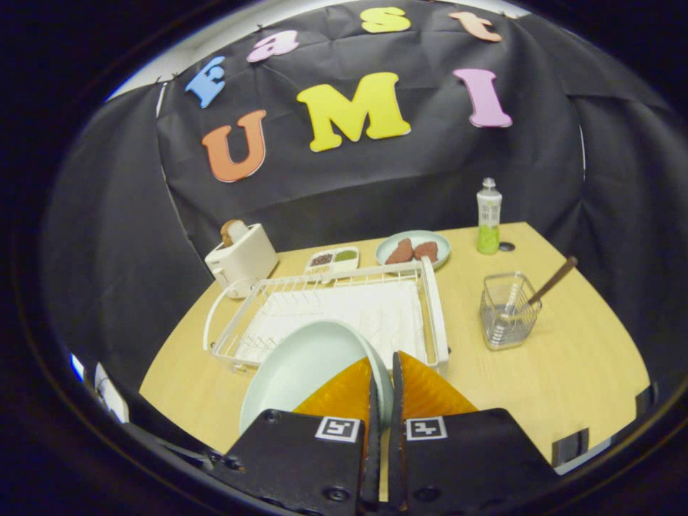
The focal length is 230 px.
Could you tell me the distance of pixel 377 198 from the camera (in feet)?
2.595

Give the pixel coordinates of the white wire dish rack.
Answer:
(433,315)

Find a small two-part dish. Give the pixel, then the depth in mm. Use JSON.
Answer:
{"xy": [332, 259], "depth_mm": 711}

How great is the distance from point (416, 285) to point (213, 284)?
2.534 feet

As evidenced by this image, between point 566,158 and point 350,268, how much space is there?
935mm

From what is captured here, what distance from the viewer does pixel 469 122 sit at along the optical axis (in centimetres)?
55.2

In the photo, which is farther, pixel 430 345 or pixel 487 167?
pixel 487 167

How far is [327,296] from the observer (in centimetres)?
55.1

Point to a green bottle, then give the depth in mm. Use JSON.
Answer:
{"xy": [488, 217], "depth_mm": 462}

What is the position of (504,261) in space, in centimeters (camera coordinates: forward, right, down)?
(47.3, 39.3, 0.9)

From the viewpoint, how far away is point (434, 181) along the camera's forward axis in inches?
27.84

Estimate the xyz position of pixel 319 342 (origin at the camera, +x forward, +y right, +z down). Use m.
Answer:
(0.213, -0.026, 0.094)

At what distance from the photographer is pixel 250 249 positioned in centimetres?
65.8

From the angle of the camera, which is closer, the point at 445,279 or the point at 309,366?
the point at 309,366

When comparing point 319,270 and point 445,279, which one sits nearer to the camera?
point 445,279

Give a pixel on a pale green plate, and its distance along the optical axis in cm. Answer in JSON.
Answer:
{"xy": [299, 369], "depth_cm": 20.6}

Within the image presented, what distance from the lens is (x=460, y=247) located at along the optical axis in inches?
22.91

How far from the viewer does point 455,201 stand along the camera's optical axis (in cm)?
72.5

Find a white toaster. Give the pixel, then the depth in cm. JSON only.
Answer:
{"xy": [242, 259], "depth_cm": 61.4}

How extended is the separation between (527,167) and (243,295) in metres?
1.083

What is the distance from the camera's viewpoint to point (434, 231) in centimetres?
80.6

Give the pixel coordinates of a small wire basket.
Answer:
(509, 309)

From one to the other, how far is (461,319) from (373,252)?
0.380 meters
